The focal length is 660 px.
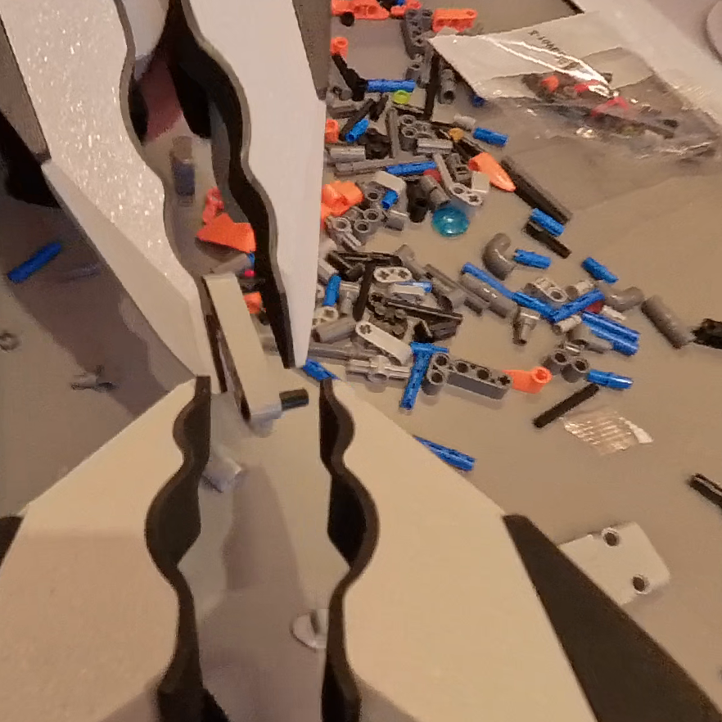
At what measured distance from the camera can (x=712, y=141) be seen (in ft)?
1.169

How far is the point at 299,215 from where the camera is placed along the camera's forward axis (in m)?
0.165

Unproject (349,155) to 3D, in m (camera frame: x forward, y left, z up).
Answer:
(0.314, 0.008, 0.090)

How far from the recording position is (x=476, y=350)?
27.4 centimetres

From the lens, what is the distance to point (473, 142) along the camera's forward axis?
337 millimetres

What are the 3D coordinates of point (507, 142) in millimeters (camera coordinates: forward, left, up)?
(348, -66, 101)

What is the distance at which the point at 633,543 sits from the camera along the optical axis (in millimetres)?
231

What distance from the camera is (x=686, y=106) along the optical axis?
14.66 inches

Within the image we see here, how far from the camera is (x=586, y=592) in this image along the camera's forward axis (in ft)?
0.274

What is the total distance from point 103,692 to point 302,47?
152 millimetres

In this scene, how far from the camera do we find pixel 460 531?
9.2 centimetres

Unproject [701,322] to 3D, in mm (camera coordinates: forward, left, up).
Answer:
(296, -134, 12)

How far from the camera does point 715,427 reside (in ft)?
0.903
